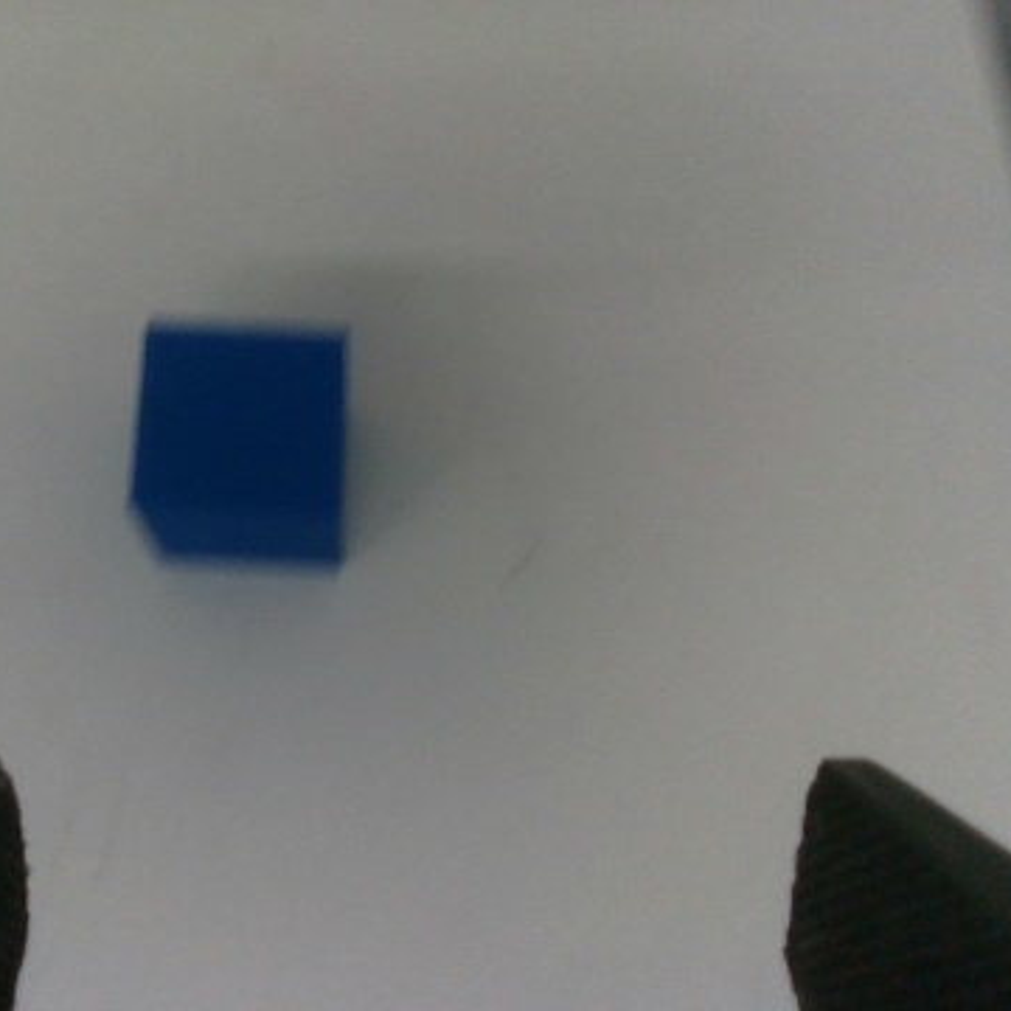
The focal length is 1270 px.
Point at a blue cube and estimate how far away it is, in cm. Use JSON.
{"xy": [242, 445], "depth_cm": 29.7}
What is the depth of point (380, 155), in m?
0.384
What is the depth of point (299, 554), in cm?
32.8
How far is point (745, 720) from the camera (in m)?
0.326
